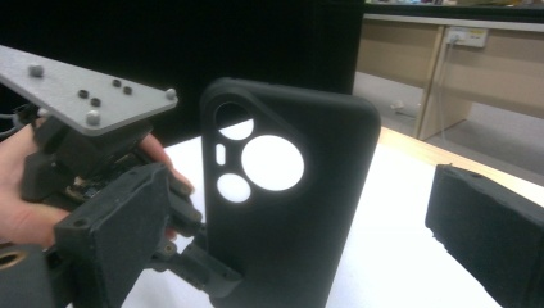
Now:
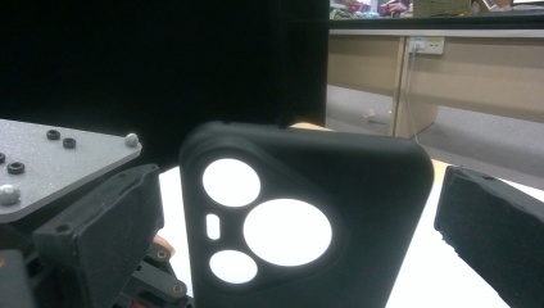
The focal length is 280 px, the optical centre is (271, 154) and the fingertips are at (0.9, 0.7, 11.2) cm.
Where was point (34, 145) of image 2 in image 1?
[105, 88]
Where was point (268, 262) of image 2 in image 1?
[259, 186]
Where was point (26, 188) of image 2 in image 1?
[102, 115]
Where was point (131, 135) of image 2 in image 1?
[170, 90]
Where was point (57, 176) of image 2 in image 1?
[120, 111]
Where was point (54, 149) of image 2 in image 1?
[118, 93]
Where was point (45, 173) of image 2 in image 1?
[113, 108]
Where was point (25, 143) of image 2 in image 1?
[99, 86]
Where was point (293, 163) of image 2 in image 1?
[278, 109]
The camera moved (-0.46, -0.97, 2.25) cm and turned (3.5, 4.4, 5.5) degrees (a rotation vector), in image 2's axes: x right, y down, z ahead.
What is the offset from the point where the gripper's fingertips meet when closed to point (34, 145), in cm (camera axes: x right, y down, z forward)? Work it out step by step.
Match in image 1: (105, 88)
Lens distortion: small
Corrected for the turn = (105, 88) rotated by (-3.5, -4.4, -5.5) degrees = (71, 121)
Disparity in x = 71 − 34 = 37 px
Pixels from centre = 71 − 271 = -200 px
Depth = (focal length × move right − pixels from centre × move ahead) / disparity = (280 × (-0.46) − (-200) × 2.25) / 37 = (-128.8 − (-450)) / 37 = 321.2 / 37 = 8.7 cm
Right of the camera ≈ -7.5 cm
Down from the camera ≈ -0.3 cm
From the fingertips = (right, down, depth) − fingertips = (-7.5, -0.3, 8.7) − (0.9, 0.7, 11.2) = (-8.4, -1.0, -2.5) cm
Between the fingers? no
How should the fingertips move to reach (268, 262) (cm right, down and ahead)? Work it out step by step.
Match in image 1: (259, 186)
Lens distortion: small
Corrected for the turn = (259, 186) rotated by (-3.5, -4.4, -5.5) degrees = (241, 206)
Disparity in y = 206 − 262 = -56 px
Pixels from centre = 206 − 154 = 52 px
Depth = (focal length × move down − pixels from centre × move ahead) / disparity = (280 × (-0.97) − 52 × 2.25) / (-56) = (-271.6 − 117) / (-56) = -388.6 / (-56) = 6.9 cm
Right of the camera = (x − centre x) × depth / focal length = (268 − 271) × 6.9 / 280 = -0.1 cm
Down from the camera = (y − centre y) × depth / focal length = (262 − 154) × 6.9 / 280 = 2.7 cm
From the fingertips = (right, down, depth) − fingertips = (-0.1, 2.7, 6.9) − (0.9, 0.7, 11.2) = (-1.0, 2.0, -4.3) cm
Between the fingers? maybe
